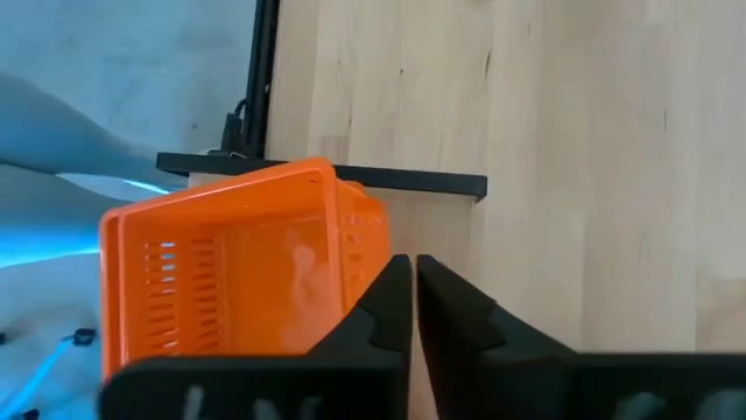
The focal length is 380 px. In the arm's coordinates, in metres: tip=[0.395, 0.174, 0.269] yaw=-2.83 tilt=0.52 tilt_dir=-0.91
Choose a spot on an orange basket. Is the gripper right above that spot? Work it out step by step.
Orange basket: pixel (247, 257)
Spot straight below the gripper: (436, 264)
Offset right in the picture ≈ -0.106 m
Offset up in the picture ≈ 0.006 m
Picture right, in the arm's axes = (cos(yaw), sin(yaw)) = (cos(-2.83), sin(-2.83)) = (-0.952, -0.307)
Picture up, in the arm's axes = (-sin(yaw), cos(yaw)) = (0.307, -0.952)
Move = offset right * picture right + offset up * picture up = -0.106 * (-0.952, -0.307) + 0.006 * (0.307, -0.952) = (0.103, 0.027) m
Target = tip + move = (0.395, 0.174) + (0.103, 0.027) = (0.498, 0.201) m
Distance to move = sqrt(0.103^2 + 0.027^2) = 0.106 m
Lined up (within 0.02 m)? 0.106 >= 0.02, so no
